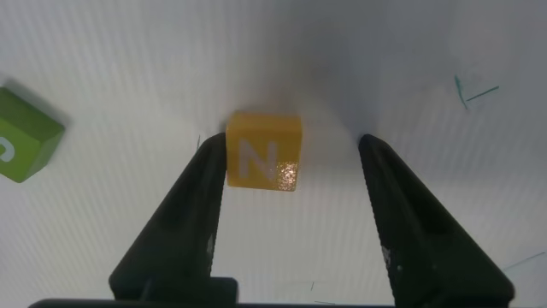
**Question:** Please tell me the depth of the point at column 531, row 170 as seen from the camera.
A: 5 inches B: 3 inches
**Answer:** A

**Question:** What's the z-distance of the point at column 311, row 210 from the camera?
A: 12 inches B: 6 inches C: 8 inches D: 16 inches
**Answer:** B

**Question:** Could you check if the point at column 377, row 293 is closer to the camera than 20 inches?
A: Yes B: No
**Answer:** A

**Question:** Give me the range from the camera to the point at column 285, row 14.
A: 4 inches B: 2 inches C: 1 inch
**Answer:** A

